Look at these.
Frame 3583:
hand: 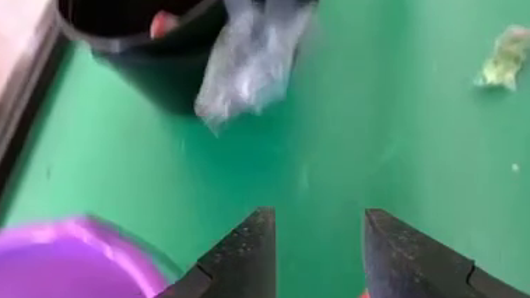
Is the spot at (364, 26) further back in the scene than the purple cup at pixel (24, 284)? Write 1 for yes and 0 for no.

1

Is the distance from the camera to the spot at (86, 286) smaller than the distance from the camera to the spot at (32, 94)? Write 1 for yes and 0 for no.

1

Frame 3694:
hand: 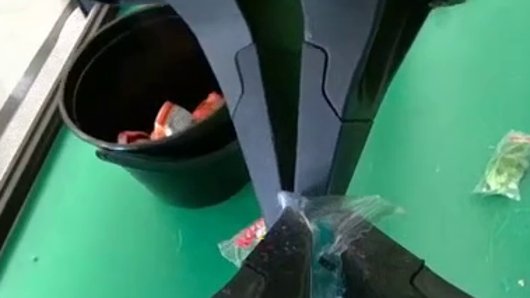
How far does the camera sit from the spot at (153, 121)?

approximately 0.427 m

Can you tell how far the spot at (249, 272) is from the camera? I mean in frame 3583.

approximately 0.072 m

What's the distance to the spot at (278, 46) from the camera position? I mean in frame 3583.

approximately 0.132 m

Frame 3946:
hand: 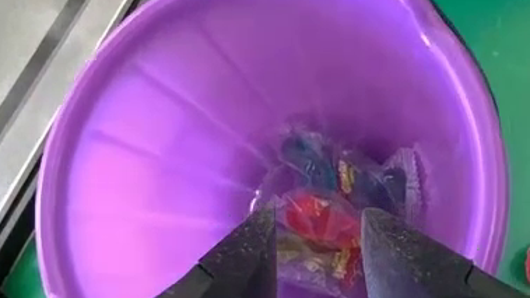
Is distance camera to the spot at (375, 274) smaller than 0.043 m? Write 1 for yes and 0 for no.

0

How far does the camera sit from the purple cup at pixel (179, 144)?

approximately 0.235 m

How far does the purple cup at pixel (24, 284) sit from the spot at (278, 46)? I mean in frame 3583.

approximately 0.194 m

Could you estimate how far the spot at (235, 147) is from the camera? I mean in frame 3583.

approximately 0.373 m

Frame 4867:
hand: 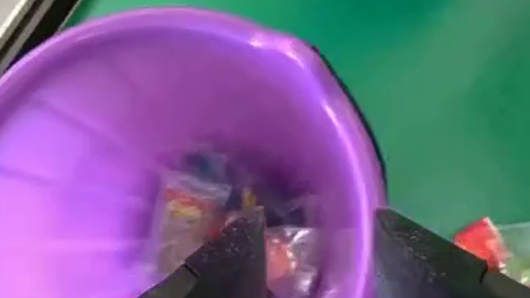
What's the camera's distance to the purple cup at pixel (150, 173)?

approximately 0.282 m

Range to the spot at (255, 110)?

approximately 0.221 m

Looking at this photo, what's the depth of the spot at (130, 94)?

approximately 0.215 m

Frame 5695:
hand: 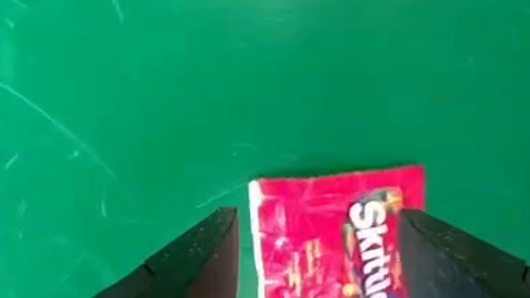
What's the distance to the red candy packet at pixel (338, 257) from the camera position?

approximately 0.190 m

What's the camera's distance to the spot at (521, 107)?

approximately 0.192 m

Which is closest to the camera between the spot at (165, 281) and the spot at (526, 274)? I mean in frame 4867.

the spot at (165, 281)

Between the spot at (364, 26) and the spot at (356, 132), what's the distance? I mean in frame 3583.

approximately 0.109 m

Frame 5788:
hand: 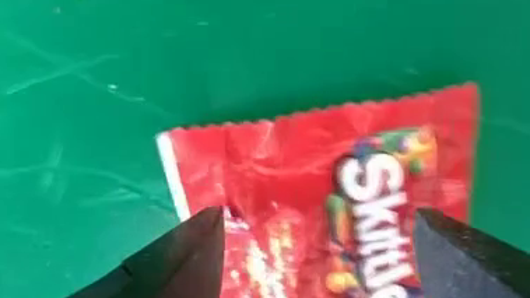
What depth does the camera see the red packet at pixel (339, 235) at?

approximately 0.113 m

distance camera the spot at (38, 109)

approximately 0.105 m

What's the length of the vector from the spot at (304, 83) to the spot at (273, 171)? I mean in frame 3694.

approximately 0.023 m

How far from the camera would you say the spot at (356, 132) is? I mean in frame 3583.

approximately 0.351 m

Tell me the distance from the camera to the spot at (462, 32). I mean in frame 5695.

approximately 0.183 m

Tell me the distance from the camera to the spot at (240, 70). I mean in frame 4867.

approximately 0.189 m

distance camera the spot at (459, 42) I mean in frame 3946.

approximately 0.141 m

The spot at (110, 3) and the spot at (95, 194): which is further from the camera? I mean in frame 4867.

the spot at (110, 3)

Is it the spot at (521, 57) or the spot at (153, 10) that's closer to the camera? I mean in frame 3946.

the spot at (153, 10)

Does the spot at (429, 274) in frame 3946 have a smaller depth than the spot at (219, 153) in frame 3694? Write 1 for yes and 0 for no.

1

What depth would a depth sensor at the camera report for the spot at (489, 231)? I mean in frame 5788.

approximately 0.135 m

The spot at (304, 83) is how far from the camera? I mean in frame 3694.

approximately 0.103 m

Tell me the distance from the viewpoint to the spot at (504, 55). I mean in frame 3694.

approximately 0.418 m

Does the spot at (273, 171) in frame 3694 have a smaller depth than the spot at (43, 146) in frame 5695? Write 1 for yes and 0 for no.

1

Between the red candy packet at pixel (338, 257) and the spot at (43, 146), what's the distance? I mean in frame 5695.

approximately 0.127 m

